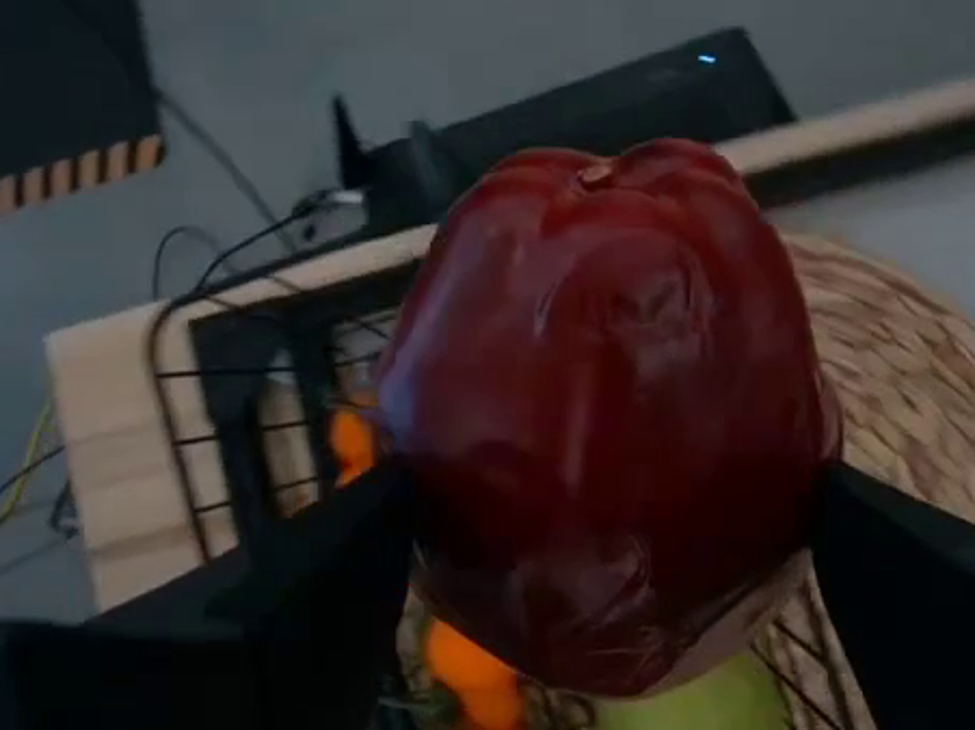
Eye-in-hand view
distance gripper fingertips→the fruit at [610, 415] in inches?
1.0 inches
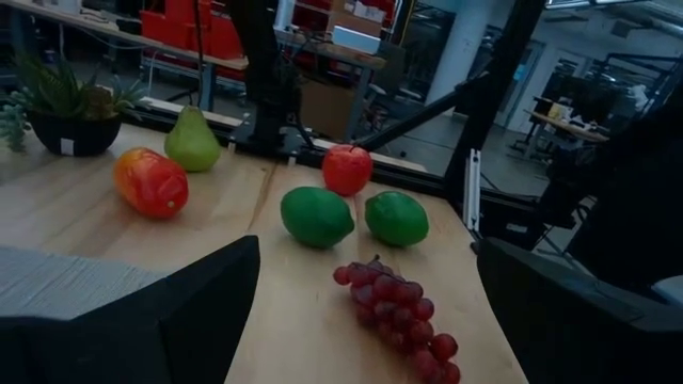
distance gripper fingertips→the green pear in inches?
17.2 inches
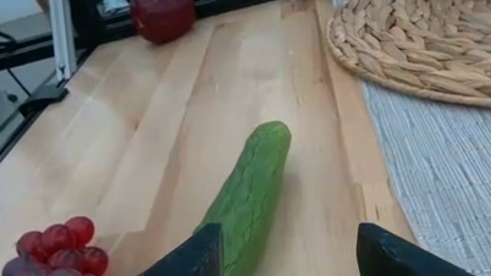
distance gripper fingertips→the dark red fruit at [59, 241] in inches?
6.4 inches
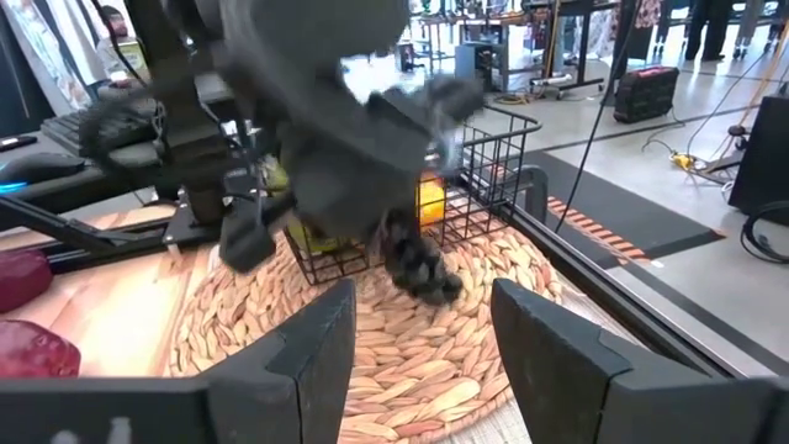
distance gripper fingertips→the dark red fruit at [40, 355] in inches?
13.7 inches
